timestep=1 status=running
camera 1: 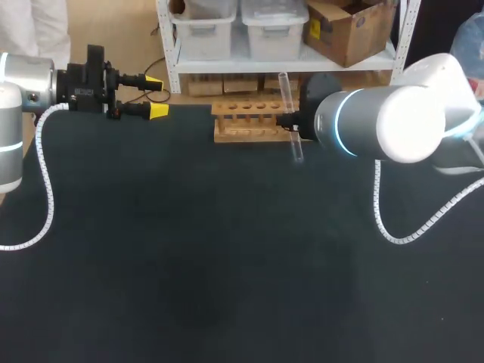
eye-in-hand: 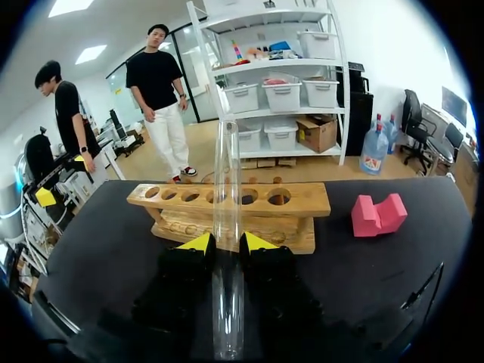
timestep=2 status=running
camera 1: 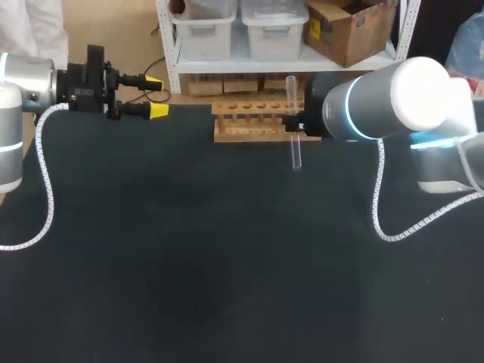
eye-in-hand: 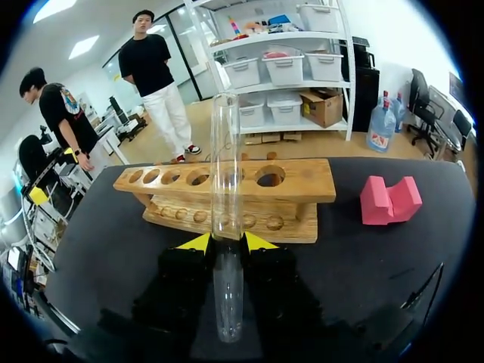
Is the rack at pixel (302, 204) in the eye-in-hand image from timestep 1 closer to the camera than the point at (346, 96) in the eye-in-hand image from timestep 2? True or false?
true
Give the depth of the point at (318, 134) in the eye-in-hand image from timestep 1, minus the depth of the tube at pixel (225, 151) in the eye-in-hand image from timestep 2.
1.07 m
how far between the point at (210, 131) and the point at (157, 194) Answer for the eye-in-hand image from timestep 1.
~2.77 m
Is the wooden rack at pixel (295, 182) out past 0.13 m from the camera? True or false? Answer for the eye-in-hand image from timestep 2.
false
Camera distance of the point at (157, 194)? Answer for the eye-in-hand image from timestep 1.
~0.18 m
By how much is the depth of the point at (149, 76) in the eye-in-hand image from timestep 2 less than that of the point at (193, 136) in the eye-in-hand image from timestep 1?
1.81 m
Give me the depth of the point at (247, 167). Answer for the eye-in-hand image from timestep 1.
~1.63 m
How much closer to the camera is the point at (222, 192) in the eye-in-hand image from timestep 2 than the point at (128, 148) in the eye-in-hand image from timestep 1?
3.06 m
